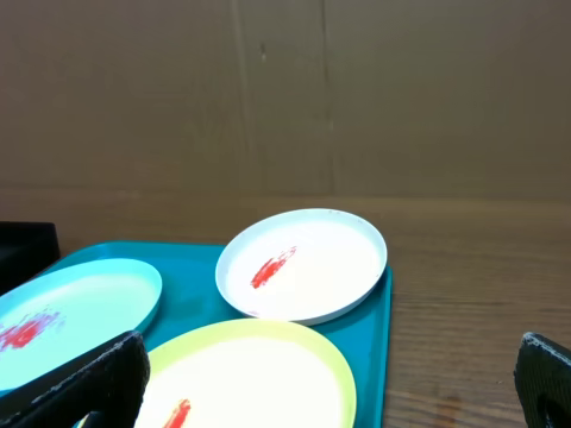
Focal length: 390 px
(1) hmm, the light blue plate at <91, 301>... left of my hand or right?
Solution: Left
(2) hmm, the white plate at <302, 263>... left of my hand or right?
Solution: Left
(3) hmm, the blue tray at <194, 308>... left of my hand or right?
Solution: Left
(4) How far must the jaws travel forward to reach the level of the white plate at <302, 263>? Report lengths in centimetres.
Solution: 30.7 centimetres
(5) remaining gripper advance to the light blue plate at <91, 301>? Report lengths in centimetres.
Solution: 26.8 centimetres
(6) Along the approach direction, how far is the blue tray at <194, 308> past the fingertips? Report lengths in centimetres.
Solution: 25.1 centimetres
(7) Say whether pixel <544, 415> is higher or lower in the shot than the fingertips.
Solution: Lower
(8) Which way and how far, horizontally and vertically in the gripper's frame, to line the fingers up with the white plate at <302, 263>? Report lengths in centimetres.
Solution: 3.3 centimetres to the left; 16.6 centimetres down
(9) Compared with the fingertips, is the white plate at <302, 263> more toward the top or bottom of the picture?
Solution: Top
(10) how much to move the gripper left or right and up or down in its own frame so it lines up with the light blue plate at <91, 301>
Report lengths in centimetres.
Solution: 26.4 centimetres to the left; 19.2 centimetres down
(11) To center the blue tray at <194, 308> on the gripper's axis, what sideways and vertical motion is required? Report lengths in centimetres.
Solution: 14.3 centimetres to the left; 18.7 centimetres down
